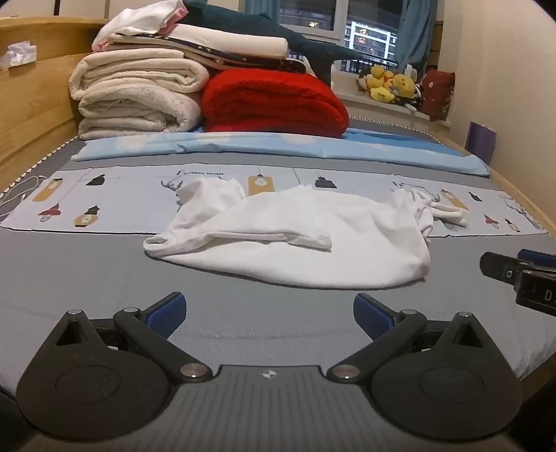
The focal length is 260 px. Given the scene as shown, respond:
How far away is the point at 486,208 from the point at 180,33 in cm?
133.5

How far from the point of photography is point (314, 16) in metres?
1.66

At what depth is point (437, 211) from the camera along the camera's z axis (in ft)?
1.82

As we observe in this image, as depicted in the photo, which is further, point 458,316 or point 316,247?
point 316,247

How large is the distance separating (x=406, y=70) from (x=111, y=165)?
2.06m

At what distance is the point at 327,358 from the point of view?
0.28m

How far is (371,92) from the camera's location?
1.35 m

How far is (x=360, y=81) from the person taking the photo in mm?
1787

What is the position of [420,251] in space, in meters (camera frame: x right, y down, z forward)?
(0.245, 0.032, 0.377)

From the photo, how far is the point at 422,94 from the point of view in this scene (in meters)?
1.37

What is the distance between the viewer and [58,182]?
0.57 metres

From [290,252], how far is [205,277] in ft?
0.45

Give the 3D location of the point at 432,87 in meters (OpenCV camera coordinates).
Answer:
(1.067, -0.969, 1.284)

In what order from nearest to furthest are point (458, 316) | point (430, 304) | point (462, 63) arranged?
point (458, 316) < point (430, 304) < point (462, 63)

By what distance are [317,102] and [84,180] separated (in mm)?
833

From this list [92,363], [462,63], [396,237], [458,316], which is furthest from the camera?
[462,63]

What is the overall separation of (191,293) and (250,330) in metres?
0.10

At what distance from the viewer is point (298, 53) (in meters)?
0.95

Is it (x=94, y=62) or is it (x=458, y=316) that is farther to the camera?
(x=94, y=62)

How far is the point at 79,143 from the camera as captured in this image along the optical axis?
2.694 ft

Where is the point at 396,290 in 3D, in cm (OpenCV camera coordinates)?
(19.7, 9.4, 37.0)

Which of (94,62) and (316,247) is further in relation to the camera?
(94,62)

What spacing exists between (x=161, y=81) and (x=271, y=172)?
0.61 m
